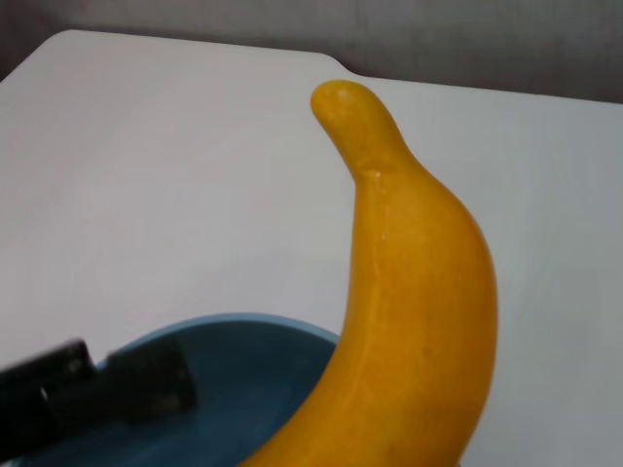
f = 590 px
Q: What's the distance from my viewpoint to point (78, 228), in centimetres?
A: Roughly 47.2 centimetres.
Q: What's the depth to point (518, 367), in centimetres?
A: Roughly 30.4 centimetres.
Q: Can you tell how far point (137, 62) is from the camera, in centimetres?
A: Roughly 60.6 centimetres.
